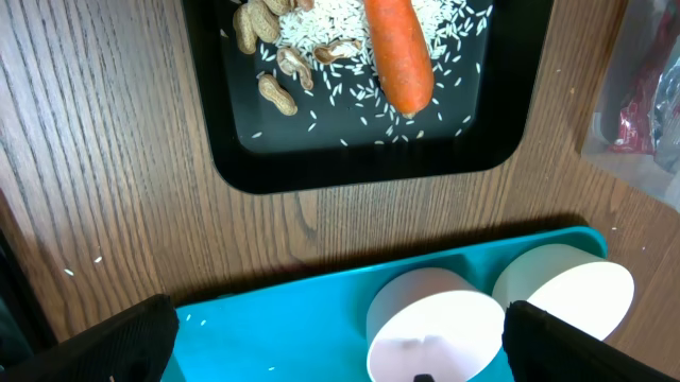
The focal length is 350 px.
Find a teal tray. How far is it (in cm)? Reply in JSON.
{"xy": [282, 332], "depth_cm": 30.1}
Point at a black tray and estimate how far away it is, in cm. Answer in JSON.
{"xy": [295, 159], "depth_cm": 22.9}
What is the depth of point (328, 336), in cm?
31.5
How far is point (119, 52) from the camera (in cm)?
18.8
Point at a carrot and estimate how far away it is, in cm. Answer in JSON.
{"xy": [400, 47], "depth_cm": 18.7}
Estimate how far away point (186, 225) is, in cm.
24.2
